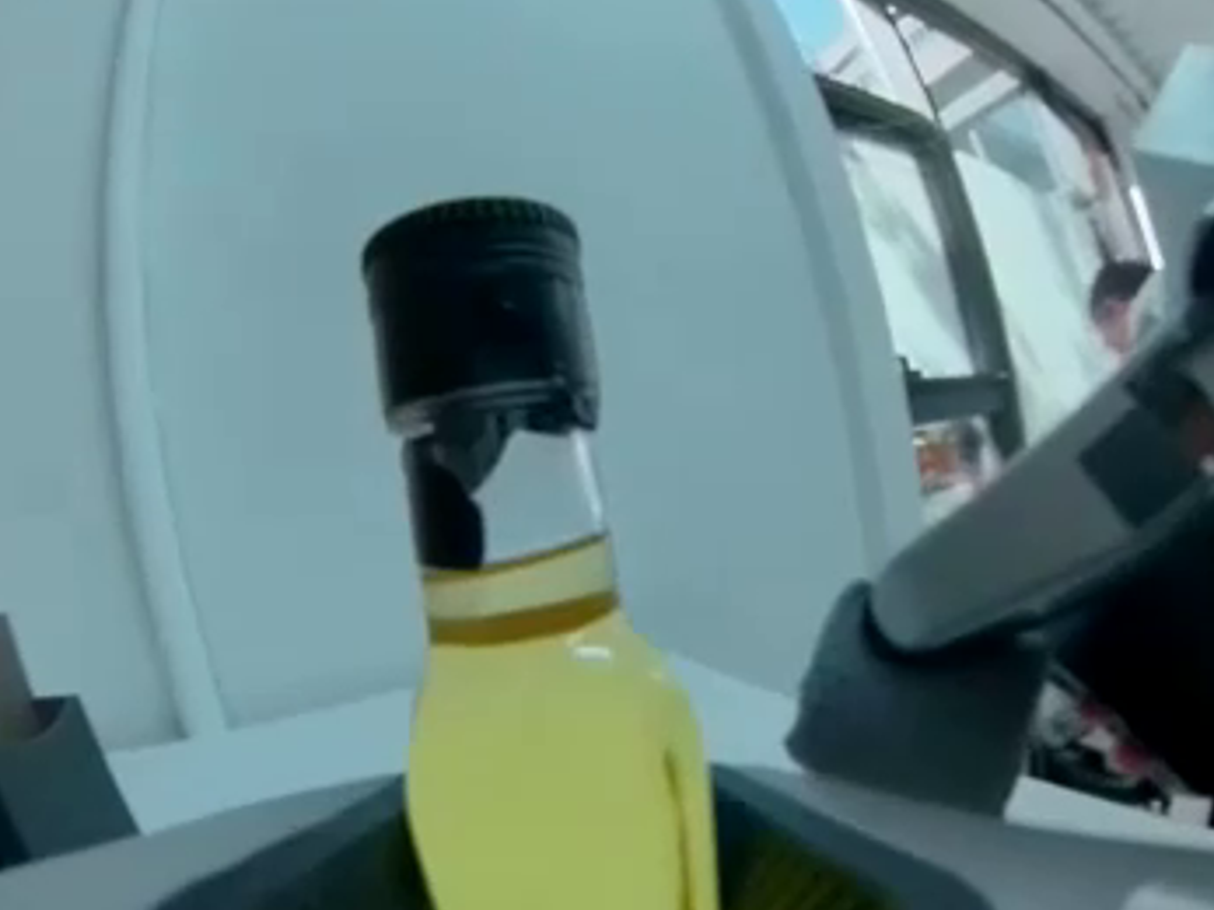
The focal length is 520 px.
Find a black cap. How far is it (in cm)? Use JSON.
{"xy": [470, 281], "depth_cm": 6.8}
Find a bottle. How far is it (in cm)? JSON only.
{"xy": [558, 778], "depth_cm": 7.0}
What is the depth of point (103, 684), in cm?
42.2
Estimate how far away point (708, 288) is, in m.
0.611
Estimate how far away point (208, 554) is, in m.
0.467
